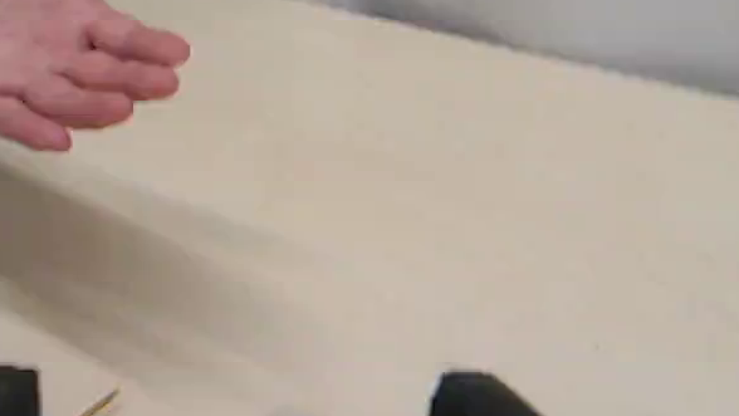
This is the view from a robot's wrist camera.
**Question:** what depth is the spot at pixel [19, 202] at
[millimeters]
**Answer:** Its depth is about 671 millimeters.

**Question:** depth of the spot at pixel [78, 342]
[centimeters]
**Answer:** The spot at pixel [78, 342] sits about 56.4 centimeters away.

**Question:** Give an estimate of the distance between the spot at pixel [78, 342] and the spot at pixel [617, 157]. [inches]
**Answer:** About 12.6 inches, straight-line.

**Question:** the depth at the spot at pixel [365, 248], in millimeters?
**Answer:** Roughly 612 millimeters from the viewpoint.

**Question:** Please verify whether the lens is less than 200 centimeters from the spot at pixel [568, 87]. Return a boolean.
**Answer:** true

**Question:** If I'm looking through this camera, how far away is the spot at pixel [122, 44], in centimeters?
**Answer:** Depth: 48.2 centimeters.

